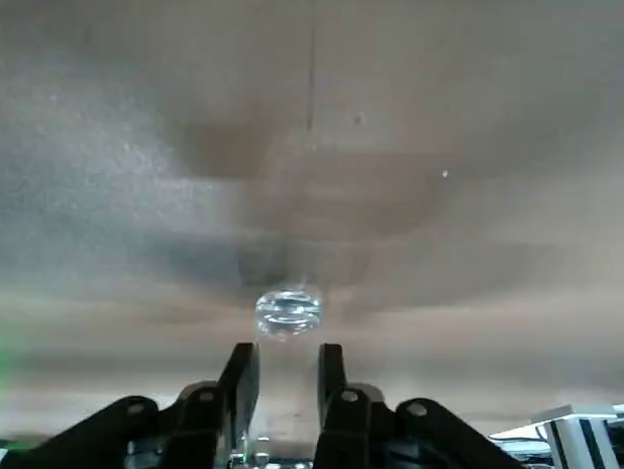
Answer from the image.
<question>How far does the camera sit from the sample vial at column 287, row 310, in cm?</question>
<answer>16.3 centimetres.</answer>
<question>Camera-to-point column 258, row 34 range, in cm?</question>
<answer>6.7 centimetres.</answer>
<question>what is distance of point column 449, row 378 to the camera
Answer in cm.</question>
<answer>27.9 centimetres.</answer>
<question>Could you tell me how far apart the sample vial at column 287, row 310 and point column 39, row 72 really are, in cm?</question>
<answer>11.6 centimetres.</answer>
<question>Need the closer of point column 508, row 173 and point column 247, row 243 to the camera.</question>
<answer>Point column 508, row 173.</answer>
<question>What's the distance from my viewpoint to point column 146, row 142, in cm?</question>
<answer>8.8 centimetres.</answer>
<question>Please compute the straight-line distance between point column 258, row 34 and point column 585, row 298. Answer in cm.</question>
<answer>16.7 centimetres.</answer>
